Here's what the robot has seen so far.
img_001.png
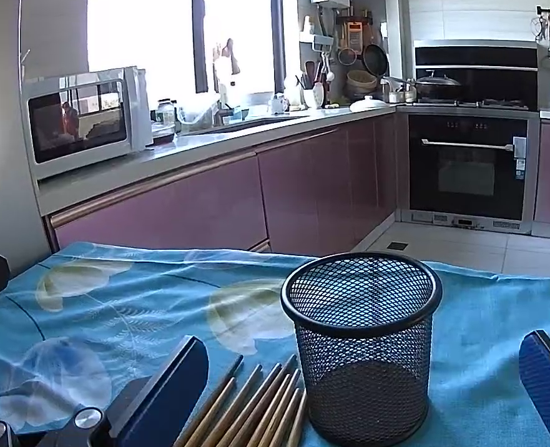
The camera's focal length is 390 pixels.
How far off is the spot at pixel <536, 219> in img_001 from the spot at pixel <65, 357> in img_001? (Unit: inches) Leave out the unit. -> 94.7
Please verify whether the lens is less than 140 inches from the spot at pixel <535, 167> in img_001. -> Yes
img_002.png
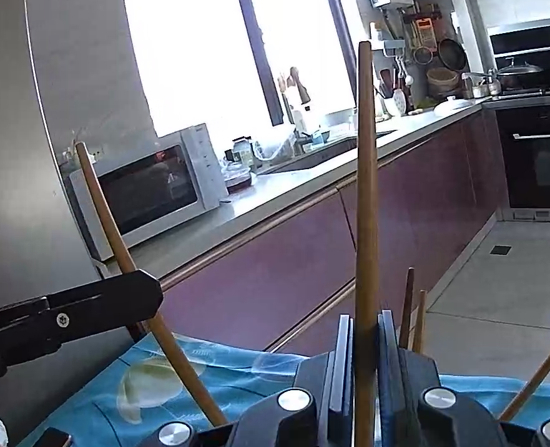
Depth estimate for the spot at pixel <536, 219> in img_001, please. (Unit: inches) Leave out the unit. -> 76.1
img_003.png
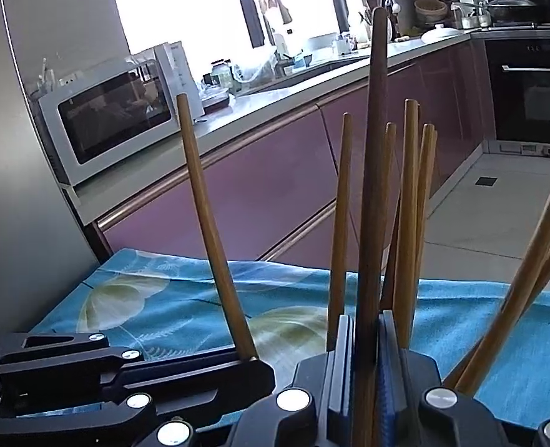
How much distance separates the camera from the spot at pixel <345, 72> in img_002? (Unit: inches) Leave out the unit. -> 90.4
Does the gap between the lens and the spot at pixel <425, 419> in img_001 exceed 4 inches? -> Yes
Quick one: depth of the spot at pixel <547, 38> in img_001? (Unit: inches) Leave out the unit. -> 74.6
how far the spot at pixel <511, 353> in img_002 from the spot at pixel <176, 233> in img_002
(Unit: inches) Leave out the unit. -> 47.9
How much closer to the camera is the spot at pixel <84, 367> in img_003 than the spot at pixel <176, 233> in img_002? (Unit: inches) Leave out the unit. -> 34.9
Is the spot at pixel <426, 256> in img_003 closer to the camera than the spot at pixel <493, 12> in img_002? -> Yes
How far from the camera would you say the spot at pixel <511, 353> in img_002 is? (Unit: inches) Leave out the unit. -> 45.5
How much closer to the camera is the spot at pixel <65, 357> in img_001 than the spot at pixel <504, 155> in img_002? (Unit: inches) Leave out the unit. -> 64.3
